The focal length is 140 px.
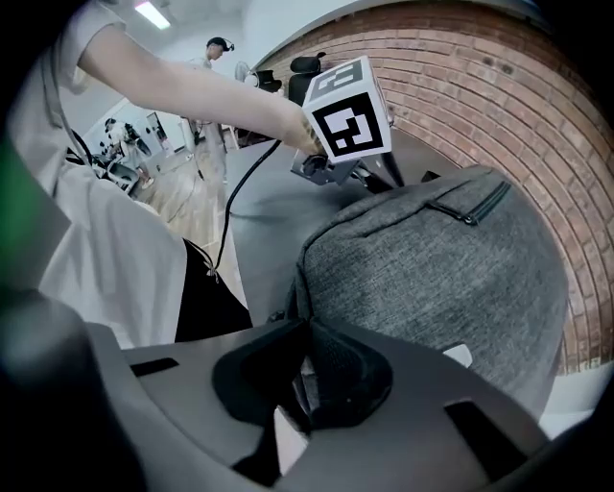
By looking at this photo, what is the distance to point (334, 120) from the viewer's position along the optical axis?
0.324ft

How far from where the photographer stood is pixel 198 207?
138.4 cm

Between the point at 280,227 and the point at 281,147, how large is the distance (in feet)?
1.05

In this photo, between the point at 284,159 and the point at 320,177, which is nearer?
the point at 320,177

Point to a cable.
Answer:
(228, 205)

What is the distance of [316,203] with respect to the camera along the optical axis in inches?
9.64

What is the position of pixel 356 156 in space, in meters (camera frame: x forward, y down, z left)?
(0.123, -0.088, -0.047)

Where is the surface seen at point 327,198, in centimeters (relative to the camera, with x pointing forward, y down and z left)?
(25.0, -8.7, -3.5)

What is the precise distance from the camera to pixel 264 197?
0.26m

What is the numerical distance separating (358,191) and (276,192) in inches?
6.17

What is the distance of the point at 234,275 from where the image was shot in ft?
3.13

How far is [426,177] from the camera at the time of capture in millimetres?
268

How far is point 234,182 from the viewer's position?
301 millimetres

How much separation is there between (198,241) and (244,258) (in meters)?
1.29

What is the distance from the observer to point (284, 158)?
345 millimetres

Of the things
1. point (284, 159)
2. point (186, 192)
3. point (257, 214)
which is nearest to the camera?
point (257, 214)

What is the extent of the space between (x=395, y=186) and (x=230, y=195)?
30.1 cm
